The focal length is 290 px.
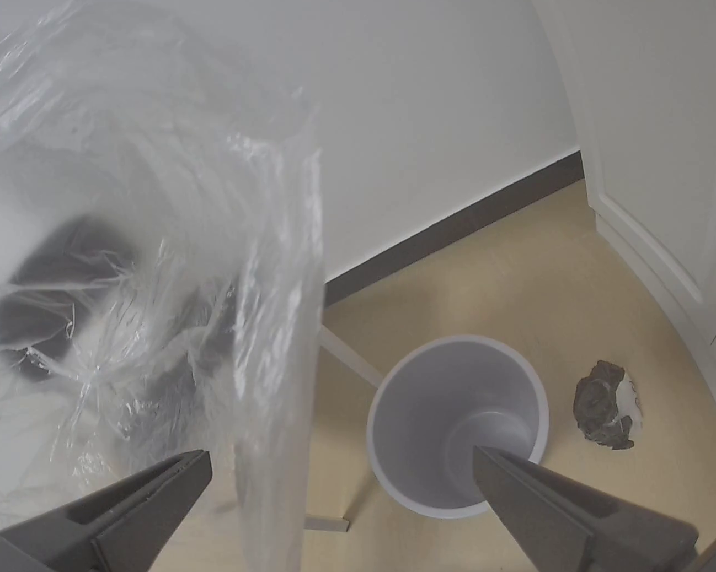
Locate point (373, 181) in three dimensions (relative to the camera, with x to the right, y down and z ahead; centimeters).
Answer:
(4.2, -27.6, 73.5)

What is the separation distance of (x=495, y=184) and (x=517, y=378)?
590 mm

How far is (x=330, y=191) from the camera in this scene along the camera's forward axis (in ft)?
2.46

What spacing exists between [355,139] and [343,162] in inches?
2.63

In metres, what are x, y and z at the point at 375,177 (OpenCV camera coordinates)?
(0.047, -0.285, 0.725)

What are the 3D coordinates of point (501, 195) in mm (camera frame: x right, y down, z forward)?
(404, -258, 748)

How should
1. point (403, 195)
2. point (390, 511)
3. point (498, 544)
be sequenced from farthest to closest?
point (403, 195) > point (390, 511) > point (498, 544)

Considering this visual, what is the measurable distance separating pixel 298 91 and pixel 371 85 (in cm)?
16.4

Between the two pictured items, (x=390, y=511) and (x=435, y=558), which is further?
(x=390, y=511)

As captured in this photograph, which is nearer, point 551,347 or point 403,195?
point 551,347

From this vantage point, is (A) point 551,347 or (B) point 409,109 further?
(B) point 409,109

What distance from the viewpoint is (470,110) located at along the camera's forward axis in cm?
60.5

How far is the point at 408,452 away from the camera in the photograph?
1.296ft

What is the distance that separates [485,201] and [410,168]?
0.778 ft

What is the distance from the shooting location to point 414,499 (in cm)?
26.7

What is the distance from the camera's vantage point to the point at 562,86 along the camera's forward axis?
21.19 inches

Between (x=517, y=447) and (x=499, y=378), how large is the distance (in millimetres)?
166

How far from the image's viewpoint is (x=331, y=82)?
0.57 m

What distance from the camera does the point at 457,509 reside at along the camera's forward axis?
23.1 centimetres

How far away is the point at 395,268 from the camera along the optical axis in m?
0.92

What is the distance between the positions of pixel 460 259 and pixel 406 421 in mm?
531

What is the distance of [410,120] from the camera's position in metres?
0.63

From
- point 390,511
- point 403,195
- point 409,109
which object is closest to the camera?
point 390,511
